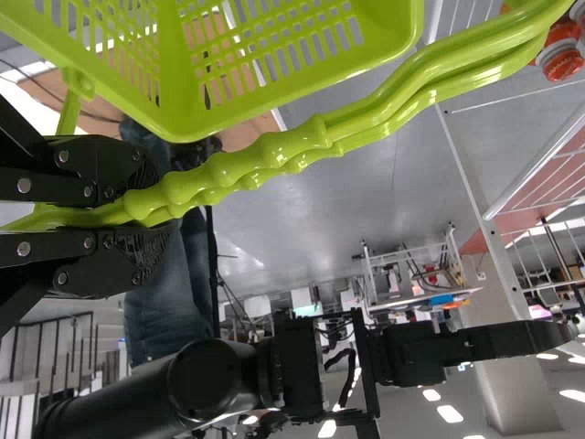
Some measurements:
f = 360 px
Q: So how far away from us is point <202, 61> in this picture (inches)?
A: 13.5in.
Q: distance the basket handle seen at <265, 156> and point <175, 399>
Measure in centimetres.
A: 28.7cm.
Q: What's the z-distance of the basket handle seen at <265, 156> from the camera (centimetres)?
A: 14.2cm.
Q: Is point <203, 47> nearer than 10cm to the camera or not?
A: No.
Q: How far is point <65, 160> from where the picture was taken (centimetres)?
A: 14.5cm.
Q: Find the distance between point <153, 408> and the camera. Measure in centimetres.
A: 33.6cm.
